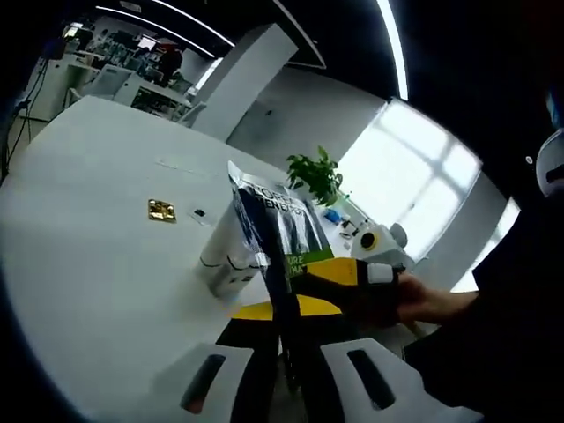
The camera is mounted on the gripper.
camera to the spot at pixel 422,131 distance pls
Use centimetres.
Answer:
197.7 cm
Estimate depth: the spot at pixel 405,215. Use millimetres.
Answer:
2072 mm
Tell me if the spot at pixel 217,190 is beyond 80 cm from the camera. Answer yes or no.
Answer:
no
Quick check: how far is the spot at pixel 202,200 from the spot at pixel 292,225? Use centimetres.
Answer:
40.4 cm
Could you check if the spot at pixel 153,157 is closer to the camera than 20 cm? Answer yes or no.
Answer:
no
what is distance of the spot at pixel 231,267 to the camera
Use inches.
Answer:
9.7 in
